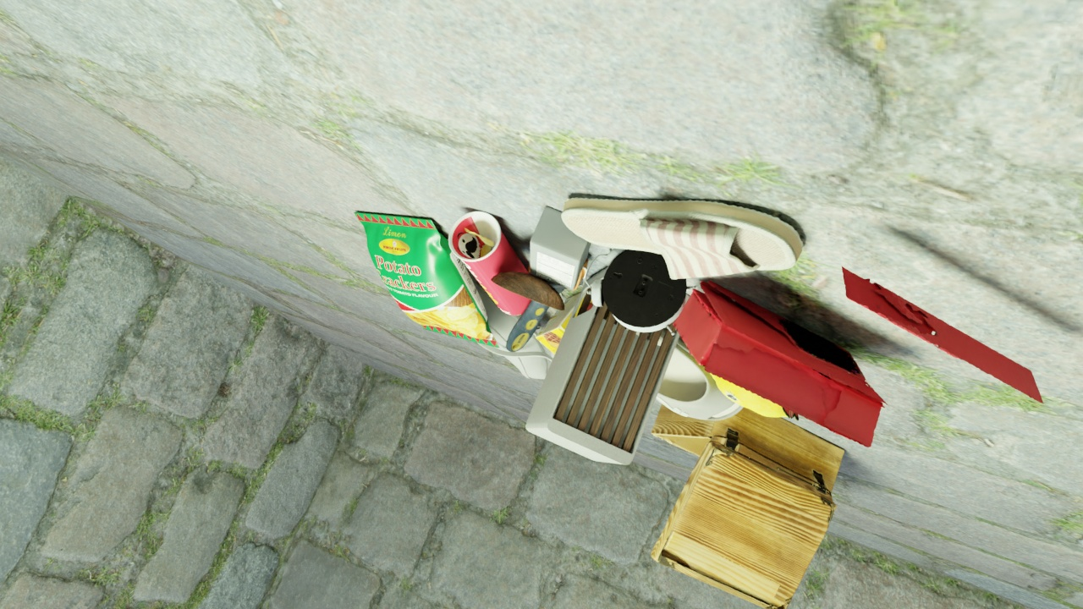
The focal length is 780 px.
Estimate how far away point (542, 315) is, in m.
1.132
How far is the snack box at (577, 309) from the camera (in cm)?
115.9
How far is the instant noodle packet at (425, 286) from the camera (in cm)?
124.5
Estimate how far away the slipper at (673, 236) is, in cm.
77.9
